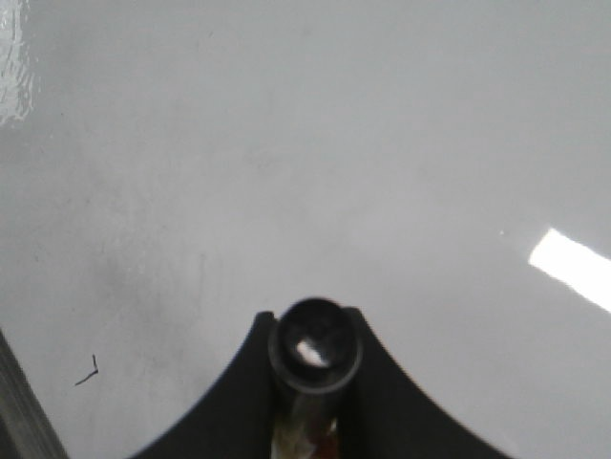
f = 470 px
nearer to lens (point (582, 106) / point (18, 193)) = Point (582, 106).
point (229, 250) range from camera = 9.3 in.
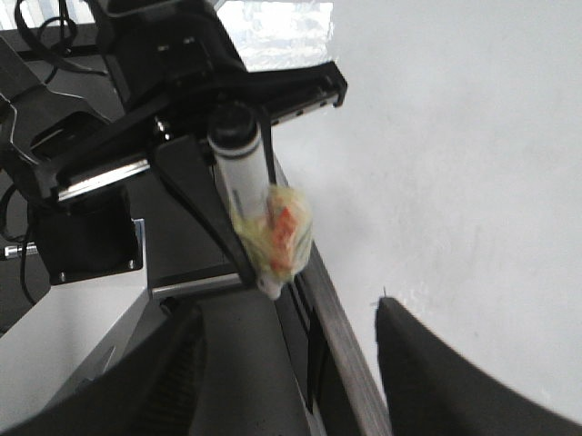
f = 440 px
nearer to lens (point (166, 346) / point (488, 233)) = Point (166, 346).
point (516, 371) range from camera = 9.1 in.
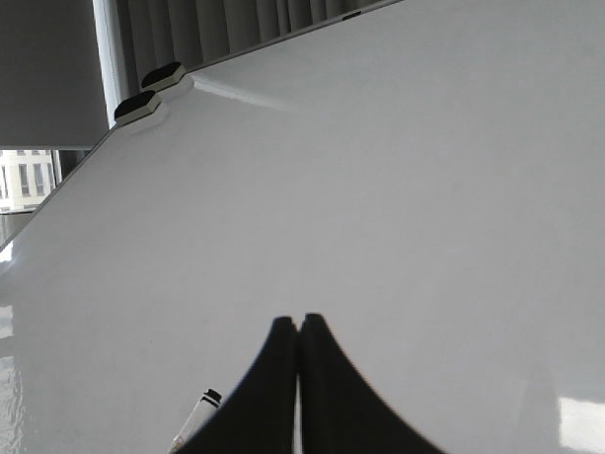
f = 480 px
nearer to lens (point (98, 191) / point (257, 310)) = Point (257, 310).
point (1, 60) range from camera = 52.5 in.
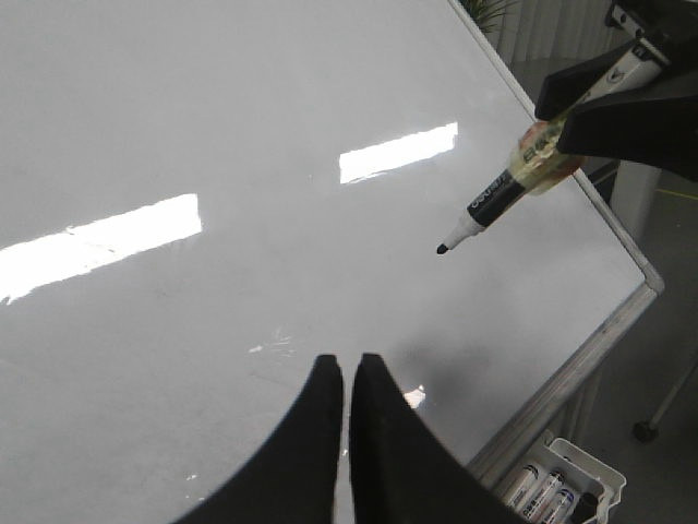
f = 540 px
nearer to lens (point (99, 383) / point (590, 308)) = Point (99, 383).
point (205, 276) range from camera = 11.3 in.
